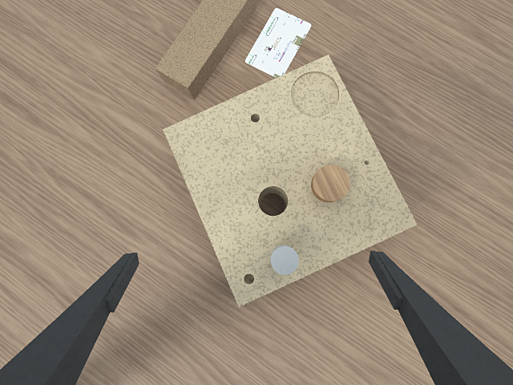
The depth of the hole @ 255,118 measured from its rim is 0.017 m.
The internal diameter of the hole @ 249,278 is 0.010 m.
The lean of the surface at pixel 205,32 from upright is 90°.
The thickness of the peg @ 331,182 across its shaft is 0.036 m.
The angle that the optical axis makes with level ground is 83°.
